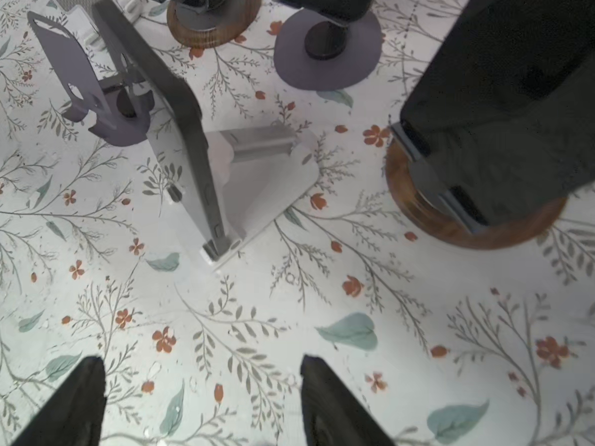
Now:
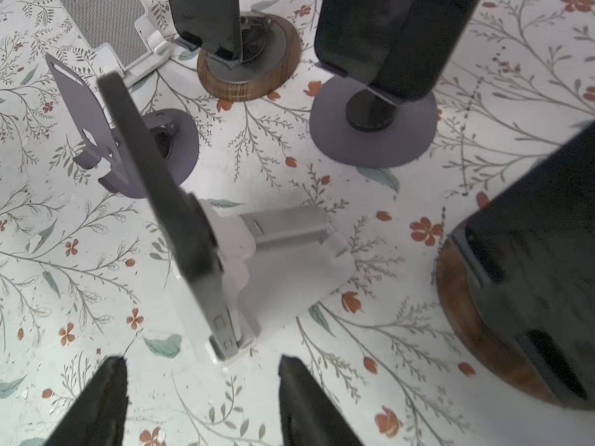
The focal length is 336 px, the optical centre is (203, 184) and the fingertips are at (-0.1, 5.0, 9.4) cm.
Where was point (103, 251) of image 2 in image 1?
[99, 196]
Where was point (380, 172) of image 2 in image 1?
[336, 93]
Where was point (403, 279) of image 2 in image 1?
[359, 177]
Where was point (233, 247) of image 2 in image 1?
[215, 152]
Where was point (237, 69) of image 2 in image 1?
[205, 15]
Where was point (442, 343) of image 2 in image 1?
[391, 220]
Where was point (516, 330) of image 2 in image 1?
[441, 189]
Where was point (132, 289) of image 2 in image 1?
[131, 223]
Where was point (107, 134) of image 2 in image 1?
[93, 83]
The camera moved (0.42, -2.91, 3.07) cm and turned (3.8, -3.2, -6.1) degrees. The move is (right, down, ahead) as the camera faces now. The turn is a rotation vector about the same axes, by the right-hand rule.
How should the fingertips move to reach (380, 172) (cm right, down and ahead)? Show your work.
In image 1: (336, 93)
Lens distortion: small, but non-square pixels can throw off triangulation
Depth ≈ 22.5 cm
Right of the camera = (x − centre x) × depth / focal length = (380 − 203) × 22.5 / 336 = 11.9 cm
Down from the camera = (y − centre y) × depth / focal length = (172 − 184) × 22.5 / 336 = -0.8 cm
From the fingertips = (right, down, depth) − fingertips = (11.9, -0.8, 22.5) − (-0.1, 5.0, 9.4) = (12.0, -5.8, 13.1) cm
Between the fingers? no
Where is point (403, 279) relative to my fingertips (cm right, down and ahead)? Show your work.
In image 1: (359, 177)
Lens distortion: small, but non-square pixels can throw off triangulation
Depth ≈ 19.4 cm
Right of the camera ≈ 11.6 cm
Down from the camera ≈ 5.2 cm
From the fingertips = (right, down, depth) − fingertips = (11.6, 5.2, 19.4) − (-0.1, 5.0, 9.4) = (11.7, 0.2, 10.0) cm
Between the fingers? no
